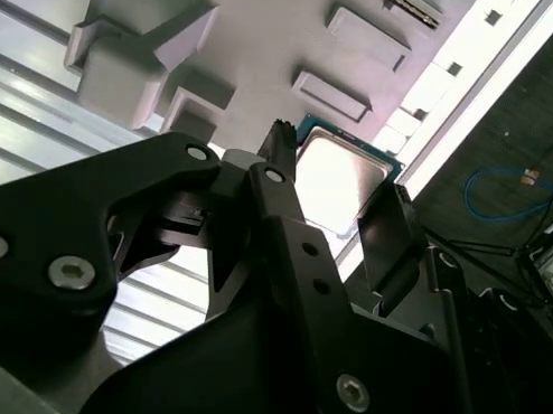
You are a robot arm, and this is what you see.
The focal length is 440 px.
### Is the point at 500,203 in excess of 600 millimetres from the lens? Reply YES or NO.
YES

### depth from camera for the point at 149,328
481 millimetres

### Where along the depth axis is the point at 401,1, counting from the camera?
257 millimetres

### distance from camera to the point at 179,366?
64 millimetres

